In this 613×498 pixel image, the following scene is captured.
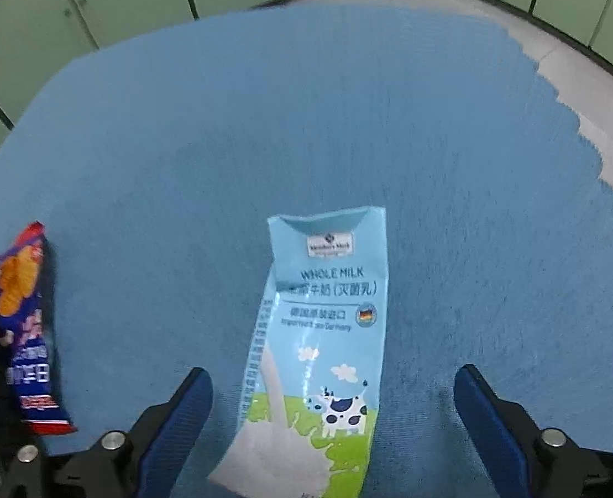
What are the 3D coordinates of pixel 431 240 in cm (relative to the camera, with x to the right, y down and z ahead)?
(5.8, -0.5, 15.0)

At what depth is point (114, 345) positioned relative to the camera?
0.15m

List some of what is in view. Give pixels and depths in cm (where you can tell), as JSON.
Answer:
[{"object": "blue table cloth", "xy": [278, 120], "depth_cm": 20.0}, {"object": "flattened light-blue milk carton", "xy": [314, 364]}]

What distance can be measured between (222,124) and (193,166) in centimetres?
3.7

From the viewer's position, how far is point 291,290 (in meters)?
0.14

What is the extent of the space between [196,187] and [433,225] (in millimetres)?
128

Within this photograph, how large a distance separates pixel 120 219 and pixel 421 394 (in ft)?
0.61

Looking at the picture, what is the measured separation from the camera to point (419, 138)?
7.07 inches

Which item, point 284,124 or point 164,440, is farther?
point 284,124

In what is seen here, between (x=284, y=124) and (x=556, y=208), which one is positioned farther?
(x=284, y=124)

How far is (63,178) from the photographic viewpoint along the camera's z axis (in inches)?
8.52

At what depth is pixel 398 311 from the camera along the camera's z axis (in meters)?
0.14

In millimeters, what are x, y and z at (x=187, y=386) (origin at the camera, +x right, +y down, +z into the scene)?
(-40, 44, 99)

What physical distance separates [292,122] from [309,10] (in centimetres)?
18.4

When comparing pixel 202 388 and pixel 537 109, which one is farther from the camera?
pixel 537 109

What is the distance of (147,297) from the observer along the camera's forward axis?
157mm

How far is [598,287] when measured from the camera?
0.12 meters

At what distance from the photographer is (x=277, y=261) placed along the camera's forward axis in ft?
0.45
